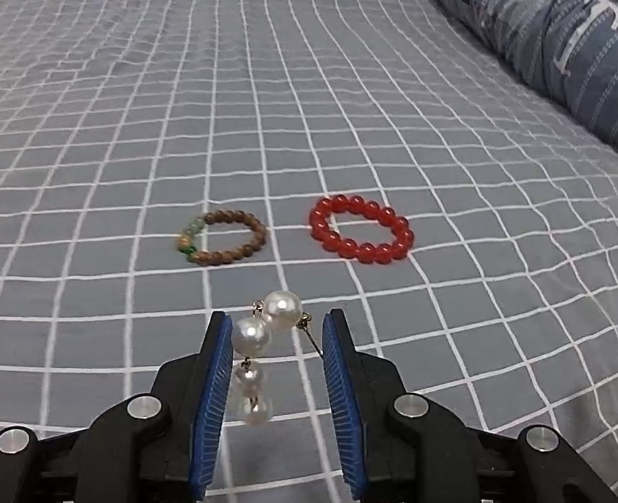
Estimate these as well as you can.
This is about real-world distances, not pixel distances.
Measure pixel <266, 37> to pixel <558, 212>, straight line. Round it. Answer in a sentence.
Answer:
The 3D distance between pixel <266, 37> and pixel <558, 212> comes to 21 inches.
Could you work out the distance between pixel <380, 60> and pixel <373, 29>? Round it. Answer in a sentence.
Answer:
A string stretched from pixel <380, 60> to pixel <373, 29> would measure 6 inches.
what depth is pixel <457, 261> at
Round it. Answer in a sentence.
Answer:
From the viewpoint of this photo, pixel <457, 261> is 13 inches away.
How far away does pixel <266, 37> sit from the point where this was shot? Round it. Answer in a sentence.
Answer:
Pixel <266, 37> is at a depth of 26 inches.
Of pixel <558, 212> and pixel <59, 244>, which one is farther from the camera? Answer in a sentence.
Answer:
As for pixel <59, 244> and pixel <558, 212>, the farther away is pixel <558, 212>.
